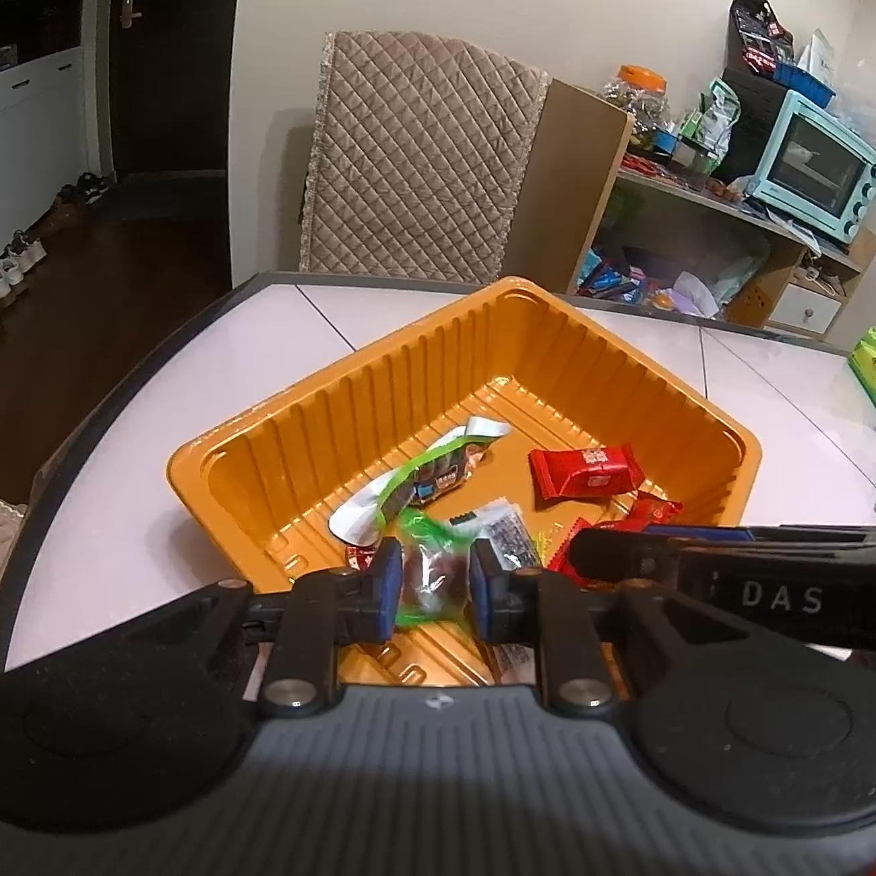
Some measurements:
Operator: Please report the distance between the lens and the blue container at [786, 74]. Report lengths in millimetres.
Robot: 713
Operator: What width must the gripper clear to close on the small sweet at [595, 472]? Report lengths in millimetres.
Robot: 30
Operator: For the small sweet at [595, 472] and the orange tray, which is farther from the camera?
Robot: orange tray
